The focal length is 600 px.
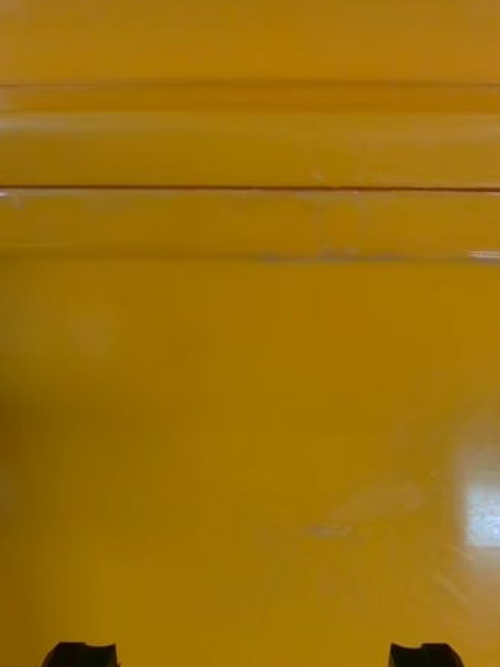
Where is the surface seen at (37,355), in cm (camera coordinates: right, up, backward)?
(-7.8, -0.8, -22.1)

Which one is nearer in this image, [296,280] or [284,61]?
[284,61]

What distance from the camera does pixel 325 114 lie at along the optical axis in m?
0.12

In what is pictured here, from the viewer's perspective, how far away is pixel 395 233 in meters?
0.13

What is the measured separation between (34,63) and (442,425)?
0.598ft

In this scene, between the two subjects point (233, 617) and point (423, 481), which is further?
point (233, 617)

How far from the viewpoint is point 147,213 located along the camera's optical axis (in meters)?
0.13

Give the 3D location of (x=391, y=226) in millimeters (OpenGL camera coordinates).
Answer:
(30, 23, -130)

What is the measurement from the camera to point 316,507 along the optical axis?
0.24 meters

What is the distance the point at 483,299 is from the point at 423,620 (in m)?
0.15

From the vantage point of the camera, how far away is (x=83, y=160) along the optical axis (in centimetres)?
12.9

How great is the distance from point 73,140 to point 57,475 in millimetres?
155

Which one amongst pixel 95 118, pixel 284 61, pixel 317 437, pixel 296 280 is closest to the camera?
pixel 95 118

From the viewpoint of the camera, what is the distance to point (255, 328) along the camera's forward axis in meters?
0.21

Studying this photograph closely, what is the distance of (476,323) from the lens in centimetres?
20.7

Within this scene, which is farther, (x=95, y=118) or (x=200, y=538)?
(x=200, y=538)

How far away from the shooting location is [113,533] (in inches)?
9.88

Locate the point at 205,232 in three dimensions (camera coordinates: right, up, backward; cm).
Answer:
(-1.0, 2.2, -13.3)

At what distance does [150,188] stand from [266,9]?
0.08 metres

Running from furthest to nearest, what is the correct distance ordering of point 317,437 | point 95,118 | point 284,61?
point 317,437 > point 284,61 > point 95,118

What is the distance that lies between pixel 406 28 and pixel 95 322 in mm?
135

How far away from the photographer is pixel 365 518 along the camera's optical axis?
24.1 cm

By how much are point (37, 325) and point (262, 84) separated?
0.367 feet
